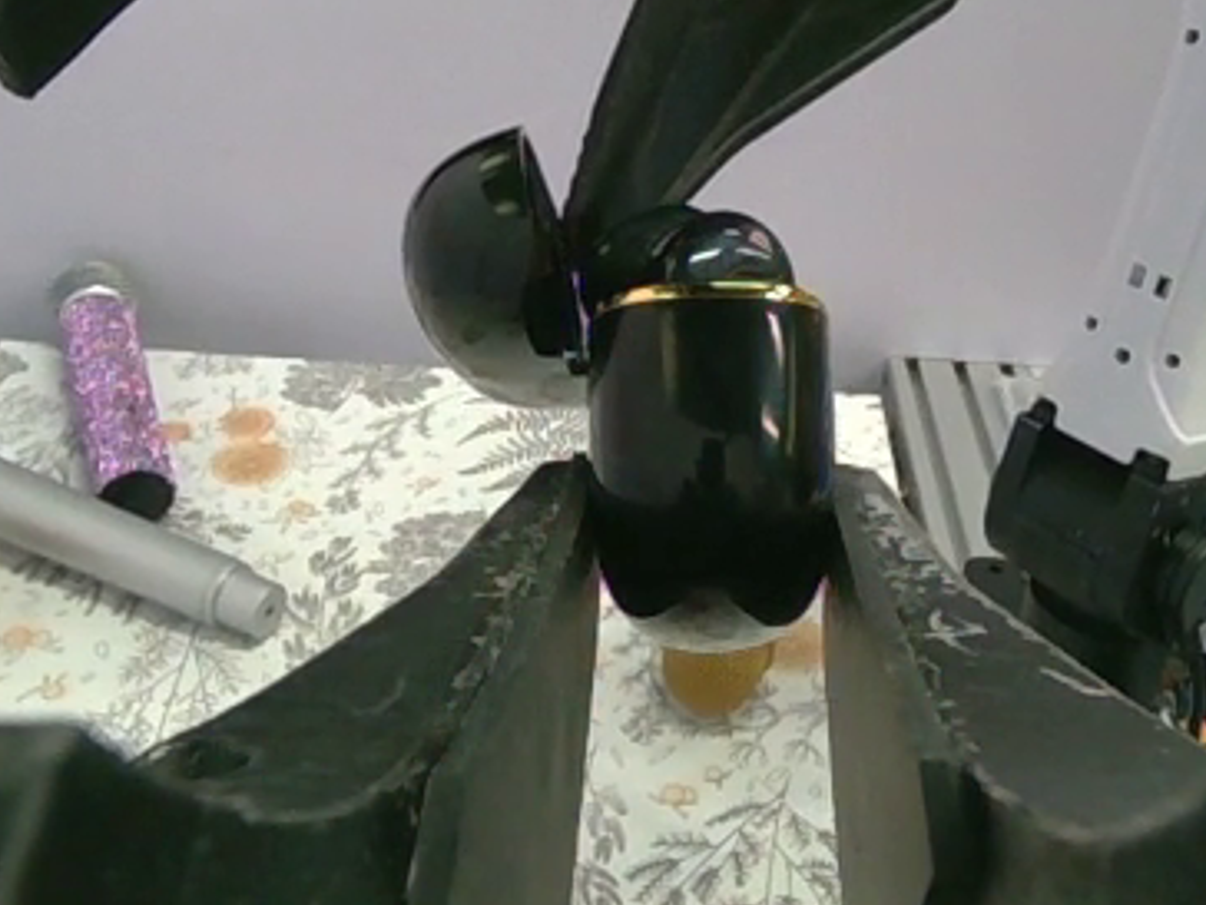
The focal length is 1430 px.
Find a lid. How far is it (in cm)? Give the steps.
Position in the image: (492, 270)
Opposite edges: (465, 146), (508, 404)
Span in pixels = sqrt((508 - 465)**2 + (404 - 146)**2) = 262 px
True span ~ 2.4 cm
Depth = focal length * true span / span in pixels = 1430 * 2.4 / 262 = 13.1 cm
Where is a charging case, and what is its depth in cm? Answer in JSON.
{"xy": [707, 406], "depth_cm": 12.0}
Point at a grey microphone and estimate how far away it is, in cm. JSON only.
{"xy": [61, 522], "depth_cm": 64.6}
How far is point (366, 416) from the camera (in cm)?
79.9
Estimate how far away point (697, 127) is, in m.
0.177
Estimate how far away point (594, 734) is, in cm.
59.3
